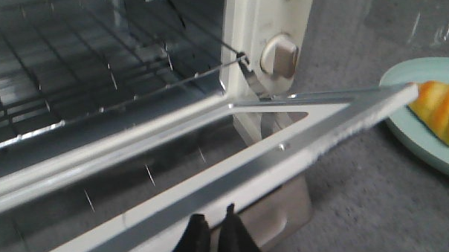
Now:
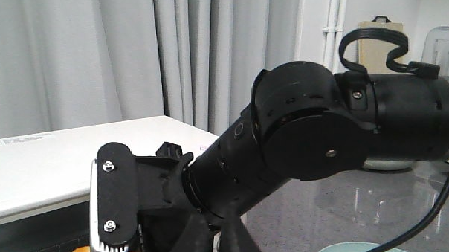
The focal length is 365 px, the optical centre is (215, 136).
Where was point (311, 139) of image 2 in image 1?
moved
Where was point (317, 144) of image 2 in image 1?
moved
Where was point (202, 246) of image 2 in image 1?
on the gripper
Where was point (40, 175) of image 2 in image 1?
out of view
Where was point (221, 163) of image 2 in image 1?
moved
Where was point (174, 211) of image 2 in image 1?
out of view
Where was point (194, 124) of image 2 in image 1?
out of view
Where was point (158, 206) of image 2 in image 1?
out of view
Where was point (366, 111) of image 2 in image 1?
moved
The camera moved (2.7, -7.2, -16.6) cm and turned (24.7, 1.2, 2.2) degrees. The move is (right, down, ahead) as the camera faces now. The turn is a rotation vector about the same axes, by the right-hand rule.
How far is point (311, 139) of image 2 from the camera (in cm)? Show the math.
Match in image 1: it moved, so can't triangulate
Estimated depth ~ 19.3 cm
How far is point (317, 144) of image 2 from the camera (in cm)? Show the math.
Match in image 1: it moved, so can't triangulate
Estimated depth ~ 19.5 cm
